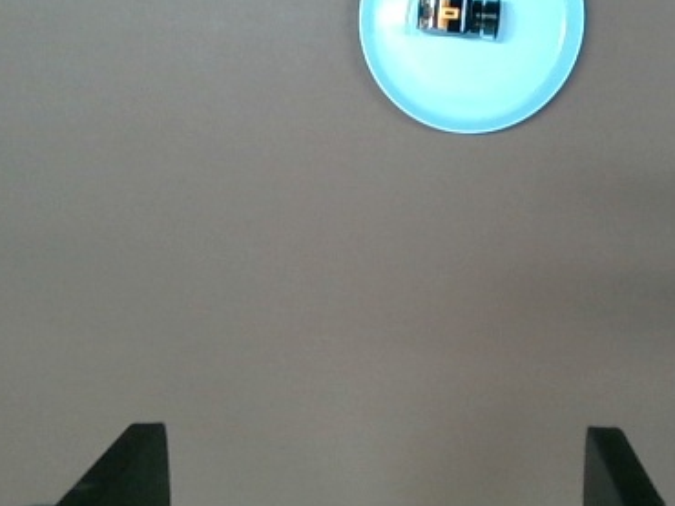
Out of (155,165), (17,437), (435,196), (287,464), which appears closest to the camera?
(435,196)

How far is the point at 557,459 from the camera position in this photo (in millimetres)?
658

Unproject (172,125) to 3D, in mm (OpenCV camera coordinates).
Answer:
(-146, -115, 647)

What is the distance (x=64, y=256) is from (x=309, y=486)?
31.9 centimetres

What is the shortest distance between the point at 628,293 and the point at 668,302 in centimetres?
3.7

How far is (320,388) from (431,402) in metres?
0.105

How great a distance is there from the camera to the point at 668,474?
0.641 m

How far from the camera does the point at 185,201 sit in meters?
0.662

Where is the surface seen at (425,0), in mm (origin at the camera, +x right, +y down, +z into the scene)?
(72, -206, 560)

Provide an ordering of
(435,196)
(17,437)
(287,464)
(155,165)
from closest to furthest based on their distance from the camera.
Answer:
1. (435,196)
2. (155,165)
3. (287,464)
4. (17,437)

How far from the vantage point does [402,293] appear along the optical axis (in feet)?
2.119

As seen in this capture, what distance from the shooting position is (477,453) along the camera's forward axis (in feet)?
2.200

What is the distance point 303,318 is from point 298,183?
12.6cm

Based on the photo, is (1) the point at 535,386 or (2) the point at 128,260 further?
(2) the point at 128,260

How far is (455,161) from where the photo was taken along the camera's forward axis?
608mm

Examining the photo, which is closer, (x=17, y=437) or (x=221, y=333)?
(x=221, y=333)

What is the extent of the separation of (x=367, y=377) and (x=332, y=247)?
0.417ft

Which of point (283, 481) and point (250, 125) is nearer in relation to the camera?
point (250, 125)

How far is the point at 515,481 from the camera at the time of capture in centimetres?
67.0

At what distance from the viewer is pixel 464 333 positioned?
64.4cm

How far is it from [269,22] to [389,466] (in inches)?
16.71

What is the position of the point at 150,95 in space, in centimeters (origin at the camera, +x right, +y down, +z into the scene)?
(-16.5, -14.1, 64.4)

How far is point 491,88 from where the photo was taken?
58.2 centimetres
